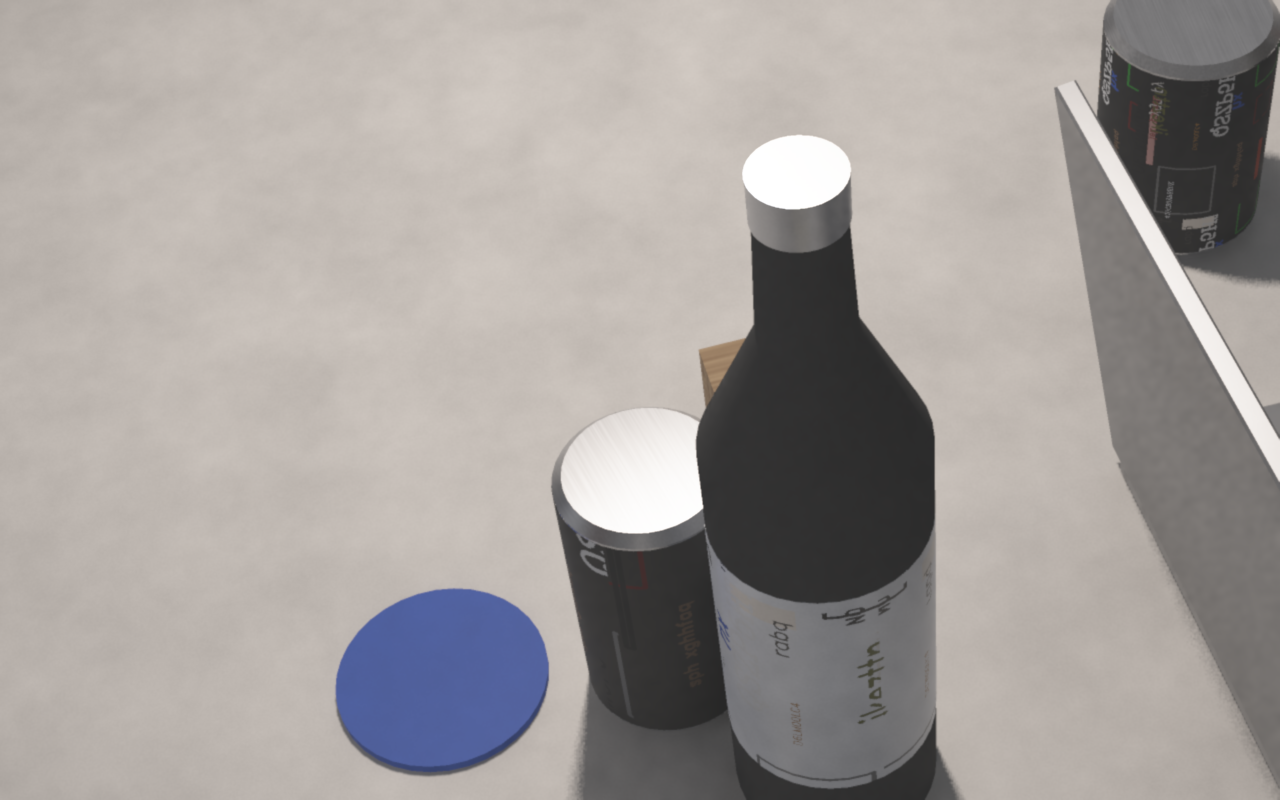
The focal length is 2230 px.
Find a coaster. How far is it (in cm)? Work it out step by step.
Location: (442, 680)
Edge pixels: (342, 717), (543, 642)
Size in pixels = √((543 − 342)² + (717 − 642)²) = 215 px
True size ≈ 8.5 cm
Depth = focal length × true size / size in pixels = 2230 × 8.5 / 215 = 88.2 cm
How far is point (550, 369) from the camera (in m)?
0.995
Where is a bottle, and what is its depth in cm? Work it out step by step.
Location: (819, 512)
Edge pixels: (698, 470), (934, 466)
Size in pixels = √((934 − 698)² + (470 − 466)²) = 236 px
True size ≈ 7.4 cm
Depth = focal length × true size / size in pixels = 2230 × 7.4 / 236 = 69.9 cm
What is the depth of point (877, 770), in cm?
78.7
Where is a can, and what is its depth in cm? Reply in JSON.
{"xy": [1191, 109], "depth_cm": 93.4}
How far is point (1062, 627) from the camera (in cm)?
87.5
